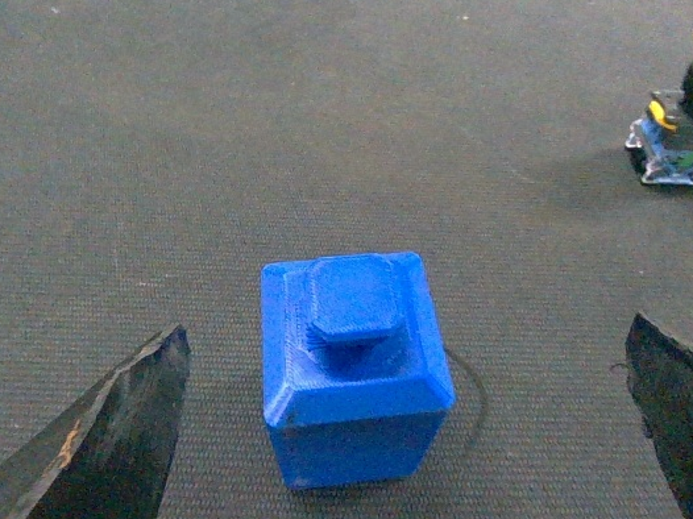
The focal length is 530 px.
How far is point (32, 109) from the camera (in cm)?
29.4
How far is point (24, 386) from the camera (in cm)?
19.5
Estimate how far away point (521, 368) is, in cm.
20.6
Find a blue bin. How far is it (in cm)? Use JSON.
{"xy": [359, 385], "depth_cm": 12.2}
